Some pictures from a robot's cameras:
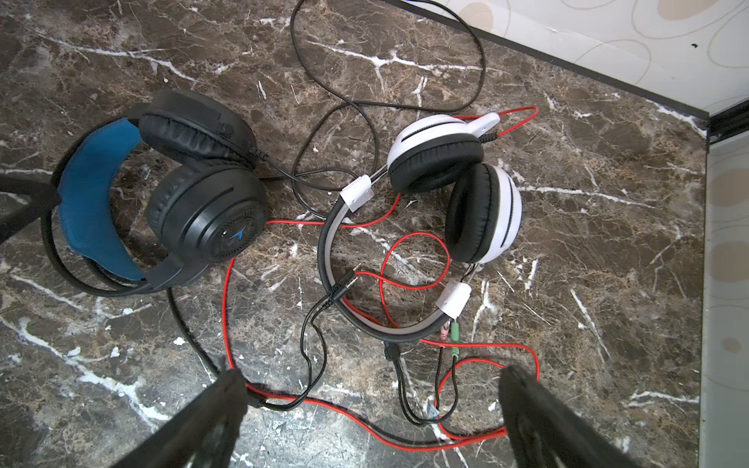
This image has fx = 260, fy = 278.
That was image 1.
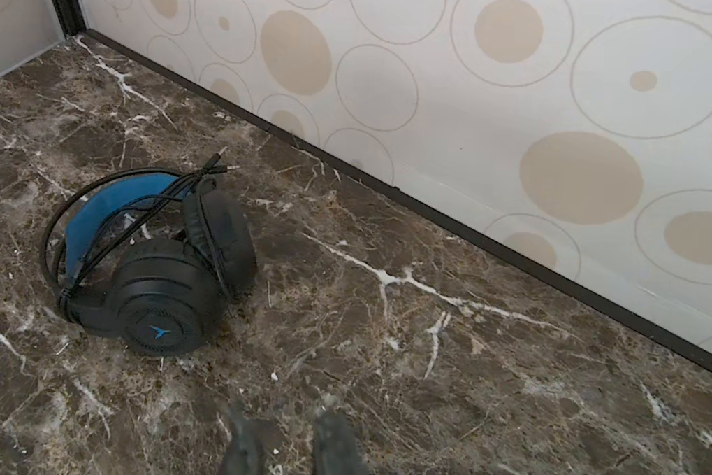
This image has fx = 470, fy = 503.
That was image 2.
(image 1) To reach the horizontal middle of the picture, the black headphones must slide right.
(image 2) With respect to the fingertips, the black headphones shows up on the left side of the frame.
